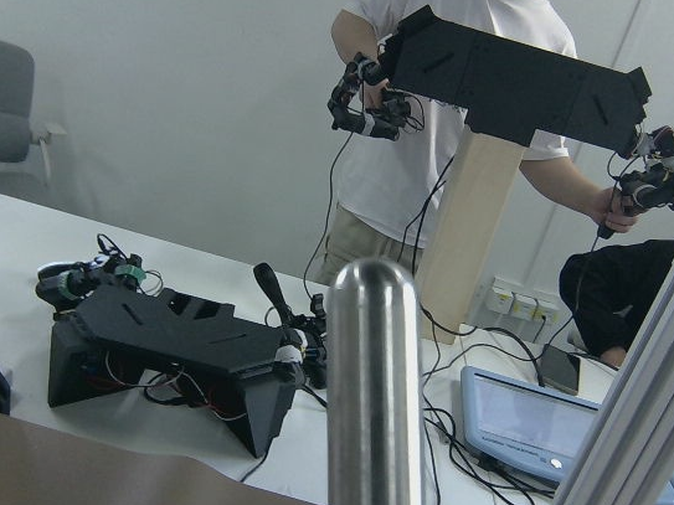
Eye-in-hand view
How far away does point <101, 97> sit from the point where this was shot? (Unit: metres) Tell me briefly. Roughly 2.33 m from the viewpoint.
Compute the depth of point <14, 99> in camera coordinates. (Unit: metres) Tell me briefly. Maybe 2.16 m.
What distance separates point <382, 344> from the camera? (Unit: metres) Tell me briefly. The camera is 0.12 m from point <382, 344>.
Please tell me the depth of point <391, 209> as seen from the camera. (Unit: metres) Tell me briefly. Roughly 1.42 m from the viewpoint.
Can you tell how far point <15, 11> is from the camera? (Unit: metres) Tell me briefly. 2.23 m, roughly.
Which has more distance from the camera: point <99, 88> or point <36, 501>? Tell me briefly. Point <99, 88> lies farther out.
